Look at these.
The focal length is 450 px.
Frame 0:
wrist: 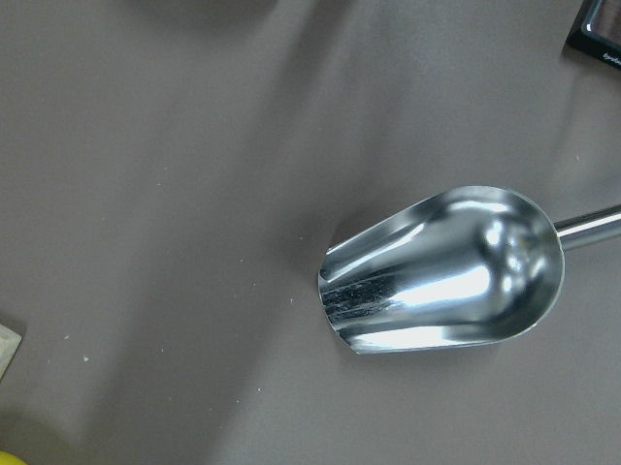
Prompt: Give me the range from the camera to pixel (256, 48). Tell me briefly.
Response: Estimated at 31.2 centimeters.

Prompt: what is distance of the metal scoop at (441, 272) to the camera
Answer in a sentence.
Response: It's about 28.3 centimeters away.

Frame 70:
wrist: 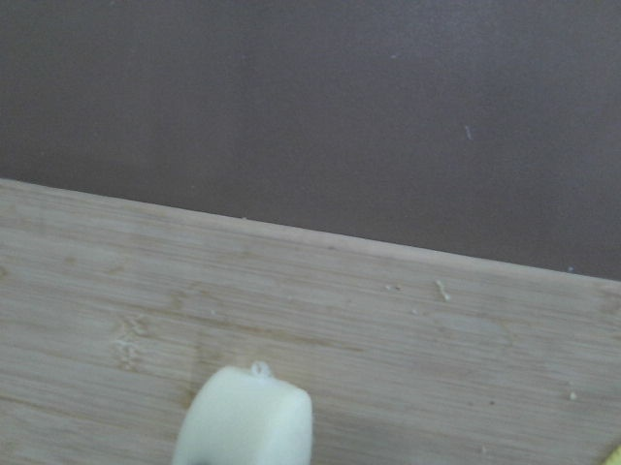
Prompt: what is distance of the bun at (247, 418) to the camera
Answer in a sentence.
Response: It's about 13.4 centimeters away.

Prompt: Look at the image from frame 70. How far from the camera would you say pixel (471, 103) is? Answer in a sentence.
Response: I'd estimate 16.9 centimeters.

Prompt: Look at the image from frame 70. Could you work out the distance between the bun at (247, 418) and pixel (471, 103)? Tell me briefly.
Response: Somewhere around 13.6 centimeters.

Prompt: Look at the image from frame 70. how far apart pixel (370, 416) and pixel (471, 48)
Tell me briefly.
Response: About 14.1 centimeters, straight-line.

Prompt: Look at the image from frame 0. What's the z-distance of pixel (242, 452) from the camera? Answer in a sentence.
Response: It's about 29.1 centimeters away.

